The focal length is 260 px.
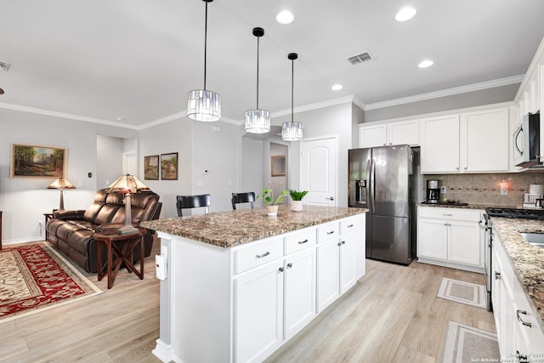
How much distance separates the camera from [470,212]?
11.3 ft

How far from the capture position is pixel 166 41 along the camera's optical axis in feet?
8.77

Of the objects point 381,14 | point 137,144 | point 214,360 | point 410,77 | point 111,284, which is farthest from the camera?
point 137,144

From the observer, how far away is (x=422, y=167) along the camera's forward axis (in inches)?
157

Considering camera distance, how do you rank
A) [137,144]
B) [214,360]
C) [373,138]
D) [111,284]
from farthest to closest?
[137,144], [373,138], [111,284], [214,360]

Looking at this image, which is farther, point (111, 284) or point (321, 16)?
point (111, 284)

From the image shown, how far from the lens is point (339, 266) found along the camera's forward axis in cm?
253

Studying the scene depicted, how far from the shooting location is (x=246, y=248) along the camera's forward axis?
1513 mm

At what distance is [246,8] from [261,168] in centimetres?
471

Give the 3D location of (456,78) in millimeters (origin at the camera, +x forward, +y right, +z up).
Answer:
(3588, 2532, 1415)

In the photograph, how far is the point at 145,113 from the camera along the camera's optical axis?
5465 mm

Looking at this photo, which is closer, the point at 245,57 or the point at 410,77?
the point at 245,57

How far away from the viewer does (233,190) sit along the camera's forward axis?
5.99 metres

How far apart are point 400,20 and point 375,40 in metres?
0.34

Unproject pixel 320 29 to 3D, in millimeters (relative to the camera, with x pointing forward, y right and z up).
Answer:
(2482, 457, 1449)

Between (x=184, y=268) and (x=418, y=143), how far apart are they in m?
3.81

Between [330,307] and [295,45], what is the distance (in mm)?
2676

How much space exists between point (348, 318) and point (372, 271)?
4.51 feet

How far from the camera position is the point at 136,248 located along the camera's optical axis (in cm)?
365

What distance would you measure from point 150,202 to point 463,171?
4610 mm

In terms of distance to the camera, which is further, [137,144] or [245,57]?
[137,144]

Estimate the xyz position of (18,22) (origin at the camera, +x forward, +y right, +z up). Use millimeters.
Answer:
(2350, -2286, 1432)

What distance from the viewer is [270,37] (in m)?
2.62
